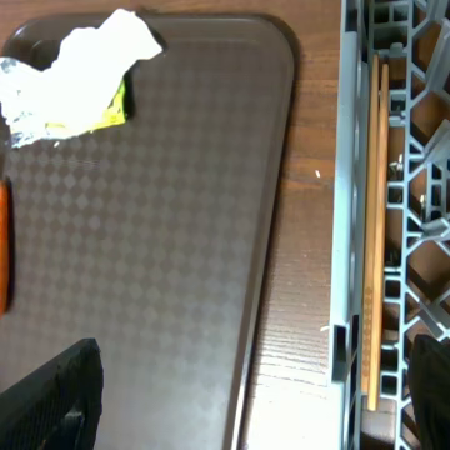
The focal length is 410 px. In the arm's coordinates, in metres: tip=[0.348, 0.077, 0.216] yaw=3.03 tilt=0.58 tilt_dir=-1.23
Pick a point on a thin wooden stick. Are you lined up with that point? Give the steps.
Thin wooden stick: pixel (369, 275)
Going straight down, the gripper lands at: (338, 293)
Error right in the picture ≈ 0.024 m
Error up in the picture ≈ 0.015 m
Picture right, in the arm's axes = (cos(yaw), sin(yaw)) = (cos(3.03), sin(3.03)) = (-0.994, 0.111)
Picture up, in the arm's axes = (-sin(yaw), cos(yaw)) = (-0.111, -0.994)
Move = error right × picture right + error up × picture up = 0.024 × (-0.994, 0.111) + 0.015 × (-0.111, -0.994) = (-0.026, -0.012) m
New position = tip + move = (0.348, 0.077) + (-0.026, -0.012) = (0.322, 0.065) m
Length of the move = √((-0.026)² + (-0.012)²) = 0.029 m
Lined up (within 0.02 m)? 0.029 ≥ 0.02, so no
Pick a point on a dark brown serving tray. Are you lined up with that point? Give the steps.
Dark brown serving tray: pixel (144, 199)
Going straight down, the gripper lands at: (338, 293)
Error right in the picture ≈ -0.169 m
Error up in the picture ≈ 0.078 m
Picture right, in the arm's axes = (cos(yaw), sin(yaw)) = (cos(3.03), sin(3.03)) = (-0.994, 0.111)
Picture up, in the arm's axes = (-sin(yaw), cos(yaw)) = (-0.111, -0.994)
Move = error right × picture right + error up × picture up = -0.169 × (-0.994, 0.111) + 0.078 × (-0.111, -0.994) = (0.159, -0.096) m
New position = tip + move = (0.348, 0.077) + (0.159, -0.096) = (0.507, -0.019) m
Length of the move = √(0.159² + (-0.096)²) = 0.186 m
Lined up (within 0.02 m)? 0.186 ≥ 0.02, so no
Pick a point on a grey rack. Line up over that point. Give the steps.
Grey rack: pixel (383, 25)
Going straight down, the gripper lands at: (338, 293)
Error right in the picture ≈ 0.036 m
Error up in the picture ≈ 0.196 m
Picture right, in the arm's axes = (cos(yaw), sin(yaw)) = (cos(3.03), sin(3.03)) = (-0.994, 0.111)
Picture up, in the arm's axes = (-sin(yaw), cos(yaw)) = (-0.111, -0.994)
Move = error right × picture right + error up × picture up = 0.036 × (-0.994, 0.111) + 0.196 × (-0.111, -0.994) = (-0.058, -0.191) m
New position = tip + move = (0.348, 0.077) + (-0.058, -0.191) = (0.290, -0.114) m
Length of the move = √((-0.058)² + (-0.191)²) = 0.200 m
Lined up before moving (within 0.02 m)? 0.200 ≥ 0.02, so no
